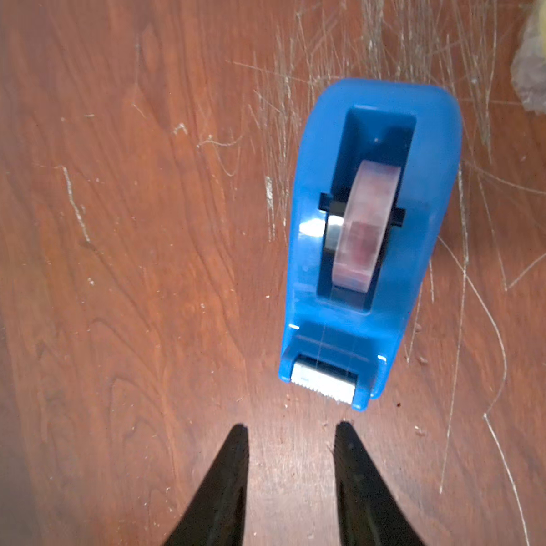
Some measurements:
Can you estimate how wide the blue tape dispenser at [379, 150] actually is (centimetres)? 5.1 cm
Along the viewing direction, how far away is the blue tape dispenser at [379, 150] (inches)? 4.4 in
